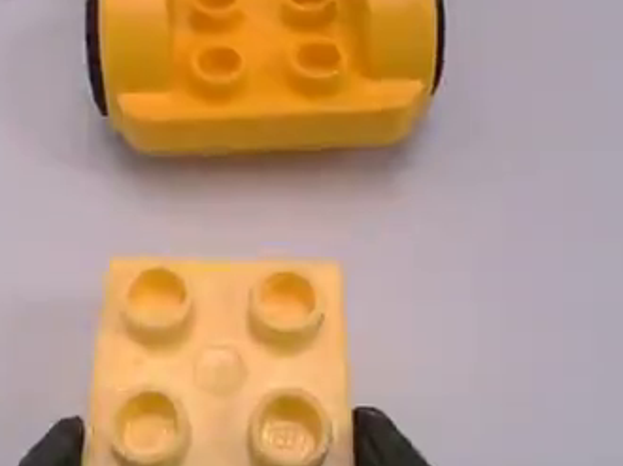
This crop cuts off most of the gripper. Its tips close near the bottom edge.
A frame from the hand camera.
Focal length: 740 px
Determine the displacement, expressed in the gripper frame, that brings the fingertips to the yellow block at 269,19. [cm] Answer: I'd say 0.9 cm right, 4.2 cm up and 6.2 cm forward.
